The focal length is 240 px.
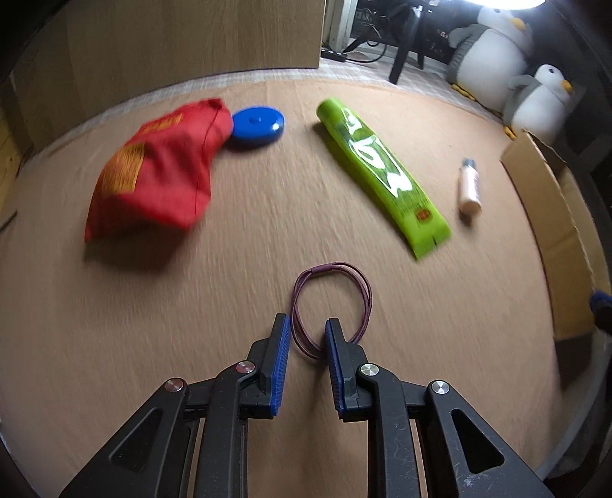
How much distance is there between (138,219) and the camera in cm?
11.3

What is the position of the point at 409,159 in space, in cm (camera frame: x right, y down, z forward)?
(9.5, -9.4, 18.9)

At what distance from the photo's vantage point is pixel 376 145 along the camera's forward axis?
0.559 feet

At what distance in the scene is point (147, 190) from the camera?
0.355 feet

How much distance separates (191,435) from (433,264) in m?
0.17

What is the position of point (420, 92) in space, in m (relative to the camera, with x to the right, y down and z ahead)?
(0.177, -0.263, 0.266)

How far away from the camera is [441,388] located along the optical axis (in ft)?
0.20

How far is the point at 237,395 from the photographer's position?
0.215ft

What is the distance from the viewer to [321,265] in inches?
5.57

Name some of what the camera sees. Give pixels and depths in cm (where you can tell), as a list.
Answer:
- blue round lid [257,125]: 17.0 cm
- purple hair tie [332,302]
- green tube [383,172]: 16.2 cm
- red pouch [161,172]: 11.4 cm
- small pale bottle [470,187]: 16.4 cm

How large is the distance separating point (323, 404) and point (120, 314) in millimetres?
140

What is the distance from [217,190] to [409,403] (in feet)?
0.55

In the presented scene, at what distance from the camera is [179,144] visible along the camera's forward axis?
0.388ft

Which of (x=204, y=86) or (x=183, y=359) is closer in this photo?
(x=183, y=359)

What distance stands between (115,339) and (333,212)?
0.17 meters

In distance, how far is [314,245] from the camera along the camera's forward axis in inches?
5.80

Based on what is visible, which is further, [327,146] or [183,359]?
[327,146]

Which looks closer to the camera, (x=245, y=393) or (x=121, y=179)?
(x=245, y=393)
